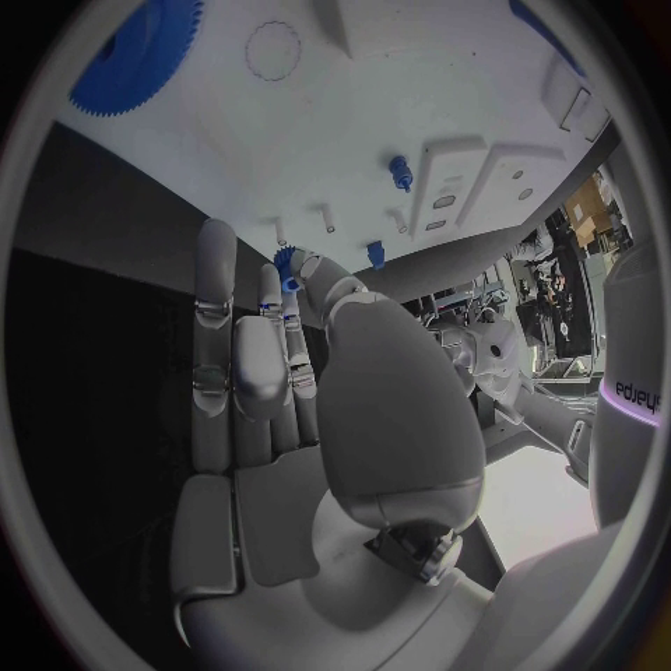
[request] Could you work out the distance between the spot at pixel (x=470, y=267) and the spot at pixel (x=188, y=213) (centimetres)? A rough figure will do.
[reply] 57
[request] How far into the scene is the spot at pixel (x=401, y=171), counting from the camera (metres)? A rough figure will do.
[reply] 0.11
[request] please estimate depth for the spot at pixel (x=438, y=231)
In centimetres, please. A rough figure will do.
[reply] 20
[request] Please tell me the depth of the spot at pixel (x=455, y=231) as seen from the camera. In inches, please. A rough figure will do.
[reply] 8
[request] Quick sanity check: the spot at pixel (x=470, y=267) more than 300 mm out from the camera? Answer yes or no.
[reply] yes
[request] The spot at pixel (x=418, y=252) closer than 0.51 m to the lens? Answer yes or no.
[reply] yes
